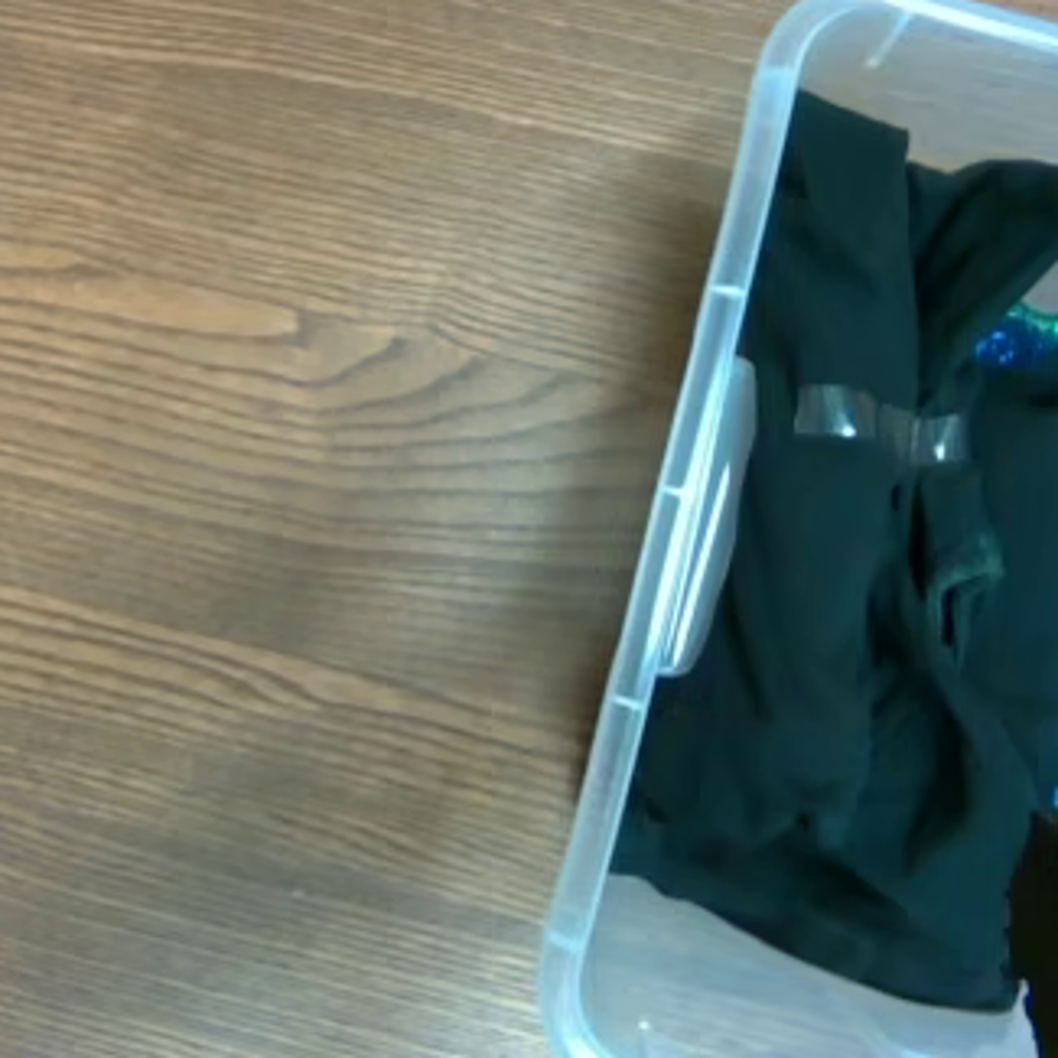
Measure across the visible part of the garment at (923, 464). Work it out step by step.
Actual size: about 24.1 cm
Edges: (806, 959), (995, 164)
Apparent size = sqrt((995 - 806)^2 + (959 - 164)^2) = 817 px
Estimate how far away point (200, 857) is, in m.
0.376
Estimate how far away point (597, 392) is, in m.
0.392
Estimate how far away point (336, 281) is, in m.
0.395
